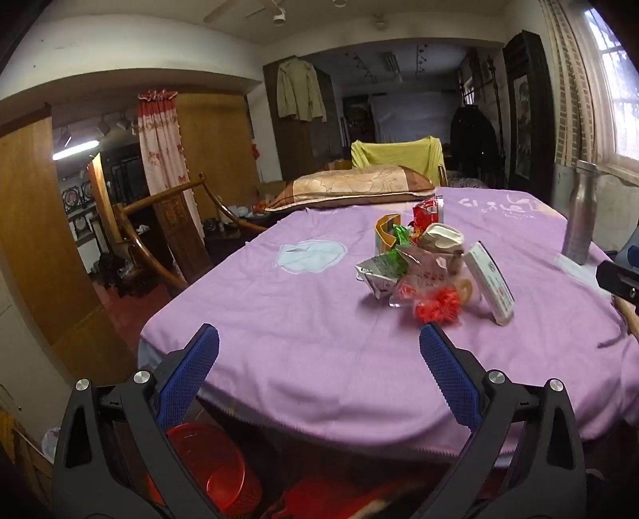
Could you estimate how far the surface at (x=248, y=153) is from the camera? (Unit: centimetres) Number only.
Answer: 248
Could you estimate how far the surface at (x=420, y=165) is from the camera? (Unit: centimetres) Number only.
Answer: 134
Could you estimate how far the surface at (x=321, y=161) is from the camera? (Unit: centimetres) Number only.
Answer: 258
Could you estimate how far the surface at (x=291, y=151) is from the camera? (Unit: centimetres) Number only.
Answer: 252
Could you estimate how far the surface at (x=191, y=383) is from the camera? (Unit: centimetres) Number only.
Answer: 8
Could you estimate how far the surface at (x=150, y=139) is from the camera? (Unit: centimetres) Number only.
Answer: 134
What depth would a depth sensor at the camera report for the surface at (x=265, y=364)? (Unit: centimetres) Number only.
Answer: 26
